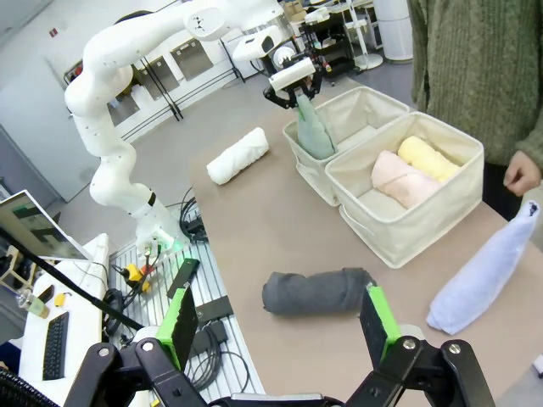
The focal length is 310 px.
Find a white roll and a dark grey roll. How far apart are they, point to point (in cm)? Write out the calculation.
White roll: at (251, 147), depth ≈ 94.8 cm
Dark grey roll: at (331, 292), depth ≈ 51.1 cm
Gap across the image ≈ 37.5 cm
Depth gap = 94.8 − 51.1 = 43.7 cm
Total distance = √(gap across the image² + depth gap²) = √(37.5² + 43.7²) = 57.6 cm
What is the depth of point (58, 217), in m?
3.76
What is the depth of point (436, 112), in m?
0.69
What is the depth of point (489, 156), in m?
0.62
